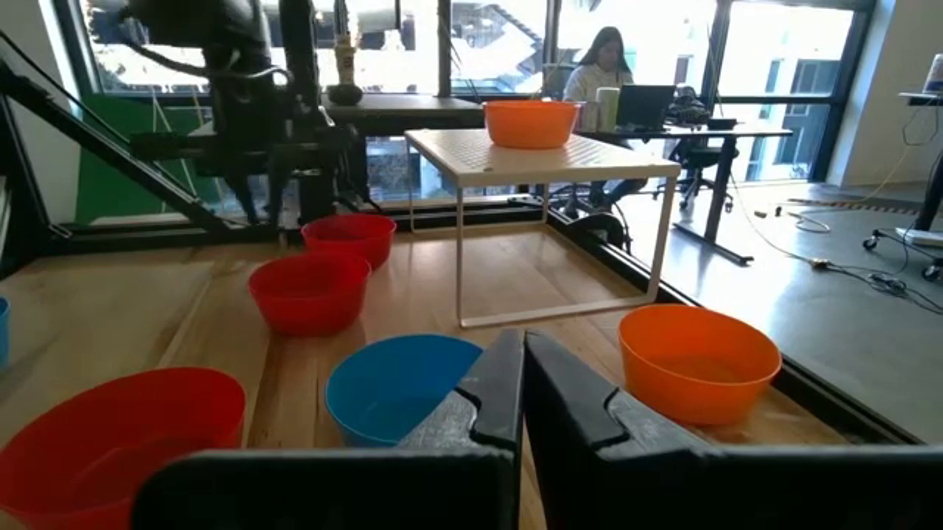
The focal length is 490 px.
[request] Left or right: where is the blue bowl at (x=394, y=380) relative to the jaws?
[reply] left
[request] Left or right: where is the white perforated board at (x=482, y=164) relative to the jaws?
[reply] left
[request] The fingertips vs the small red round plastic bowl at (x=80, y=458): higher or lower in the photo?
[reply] higher
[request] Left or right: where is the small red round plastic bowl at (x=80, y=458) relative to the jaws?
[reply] left
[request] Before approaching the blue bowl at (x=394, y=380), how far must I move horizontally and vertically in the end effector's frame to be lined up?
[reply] left 7.8 centimeters, then down 15.4 centimeters
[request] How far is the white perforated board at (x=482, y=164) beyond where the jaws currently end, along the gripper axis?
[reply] ~37.0 centimeters
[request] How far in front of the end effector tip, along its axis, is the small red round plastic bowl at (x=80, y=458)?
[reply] ~14.2 centimeters
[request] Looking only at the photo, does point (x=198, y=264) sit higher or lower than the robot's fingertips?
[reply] higher
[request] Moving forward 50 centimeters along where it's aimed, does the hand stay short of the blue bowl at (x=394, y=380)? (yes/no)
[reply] no
